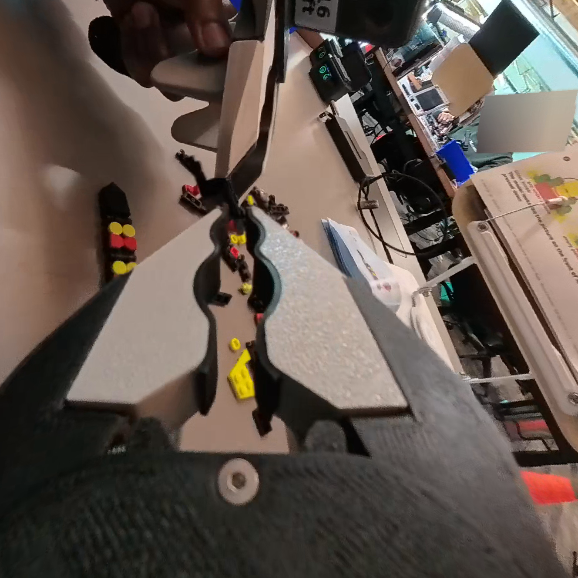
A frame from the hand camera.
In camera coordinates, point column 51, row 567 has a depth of 44 mm.
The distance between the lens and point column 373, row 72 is 2194 mm.
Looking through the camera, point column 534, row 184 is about 457 mm away.
